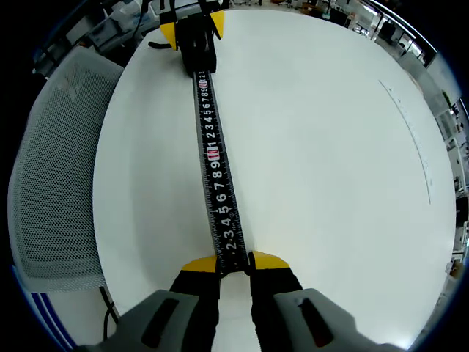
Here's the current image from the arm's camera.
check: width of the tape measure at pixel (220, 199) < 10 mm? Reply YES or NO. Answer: NO.
